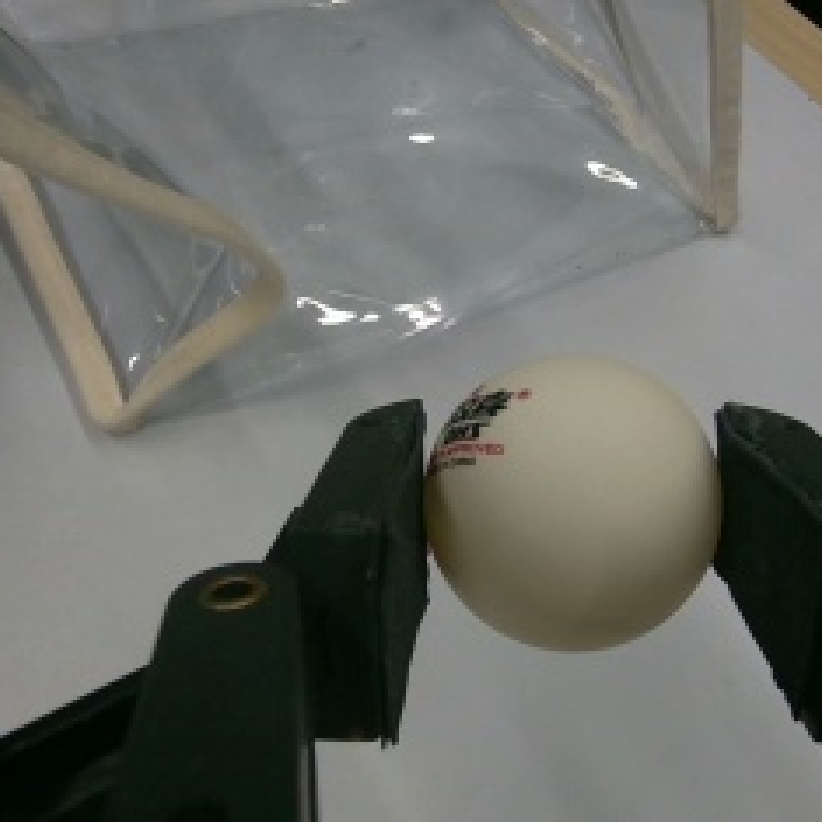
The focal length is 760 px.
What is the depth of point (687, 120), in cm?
30.1
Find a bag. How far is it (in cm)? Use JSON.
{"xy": [295, 176], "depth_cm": 29.7}
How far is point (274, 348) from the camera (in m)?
0.249
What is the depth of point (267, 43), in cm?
34.1
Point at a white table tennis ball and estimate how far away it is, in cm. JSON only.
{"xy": [575, 487], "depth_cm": 8.1}
